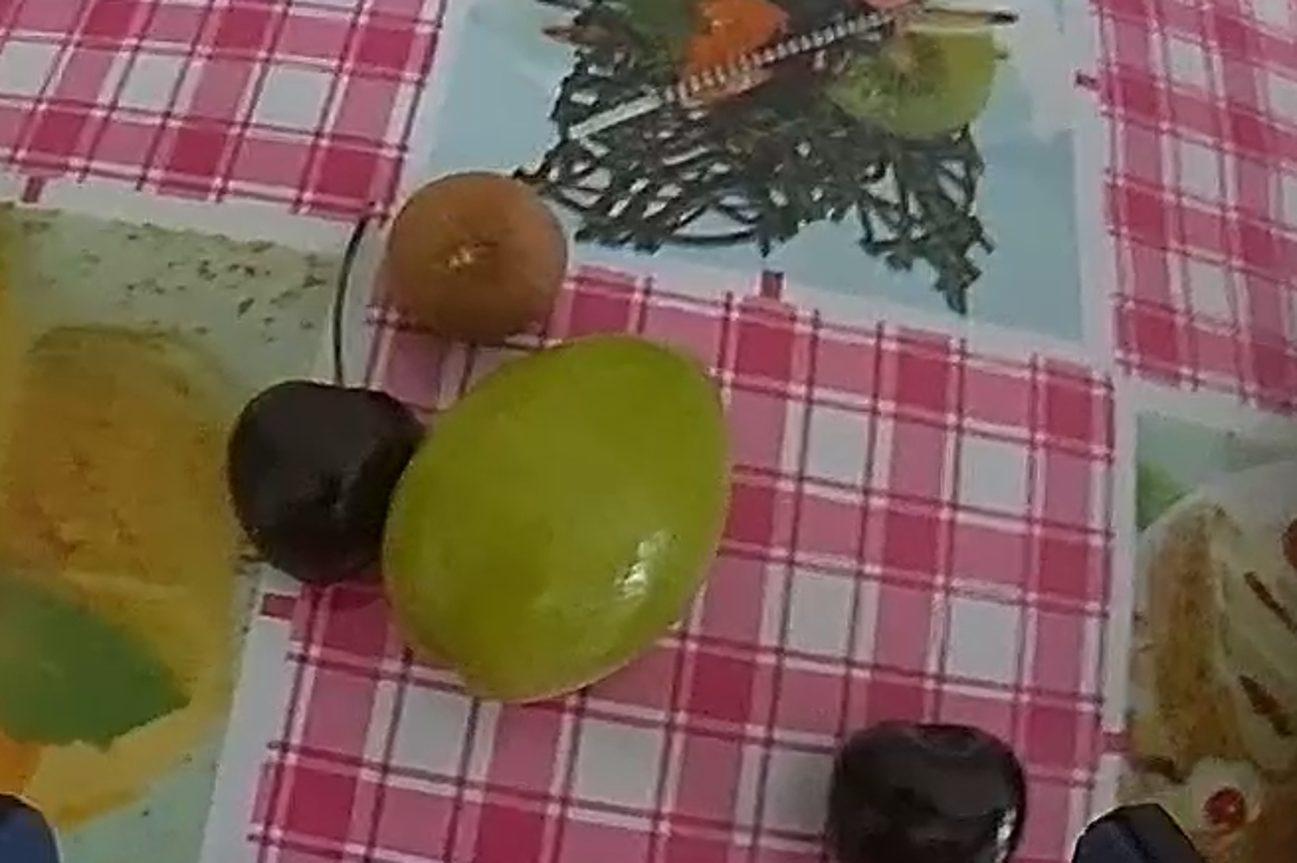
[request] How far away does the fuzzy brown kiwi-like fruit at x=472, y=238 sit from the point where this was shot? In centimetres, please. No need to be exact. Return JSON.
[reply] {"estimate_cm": 17}
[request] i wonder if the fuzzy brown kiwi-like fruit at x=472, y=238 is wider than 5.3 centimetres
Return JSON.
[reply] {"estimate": false}
